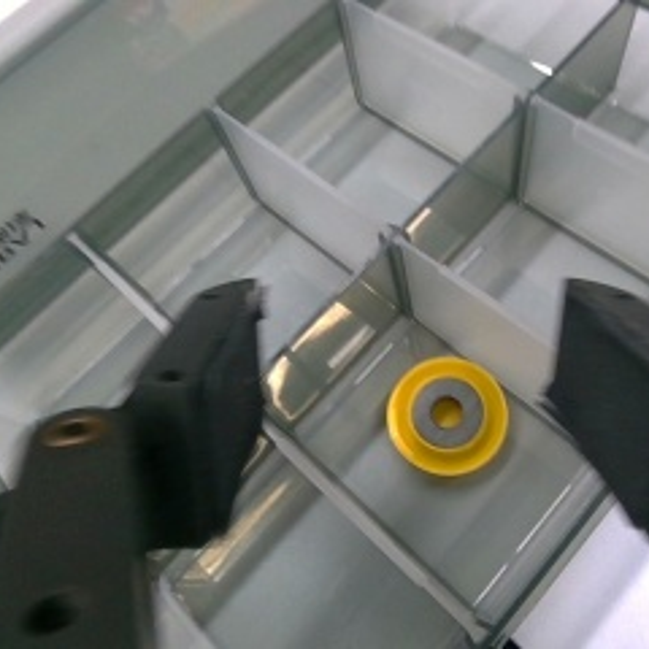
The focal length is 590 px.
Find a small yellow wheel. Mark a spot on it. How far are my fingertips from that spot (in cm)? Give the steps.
Where the fingertips would meet: pixel (422, 334), depth ~ 11.2 cm
Small yellow wheel: pixel (447, 415), depth ~ 14.8 cm
Ahead = object depth - fingertip depth = 14.8 - 11.2 = 3.6 cm
Right of the fingertips ~ 1.0 cm
Down from the fingertips ~ 2.1 cm
Total distance = sqrt(ahead**2 + right**2 + down**2) = sqrt(3.6**2 + 1.0**2 + 2.1**2) = 4.3 cm
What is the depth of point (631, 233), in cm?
14.9
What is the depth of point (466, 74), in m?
0.149
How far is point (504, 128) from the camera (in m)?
0.138
